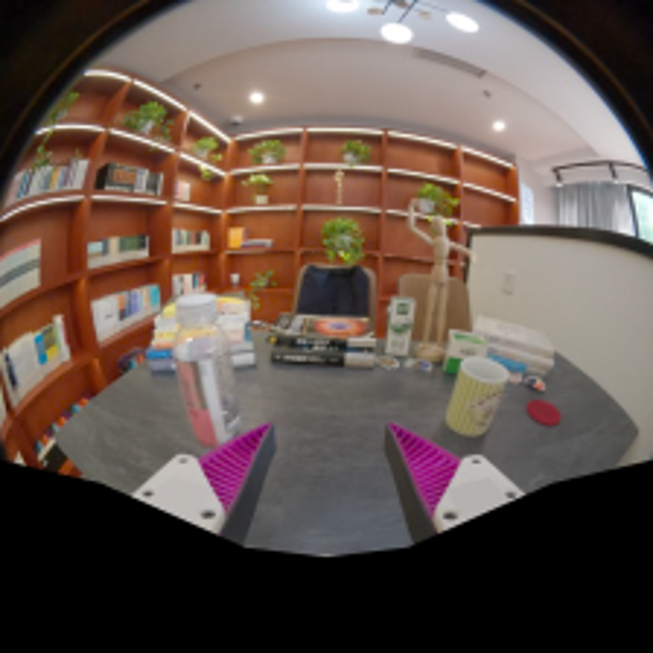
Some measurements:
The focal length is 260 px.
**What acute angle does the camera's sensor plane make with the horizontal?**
~72°

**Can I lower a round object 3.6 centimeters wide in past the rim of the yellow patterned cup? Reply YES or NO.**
YES

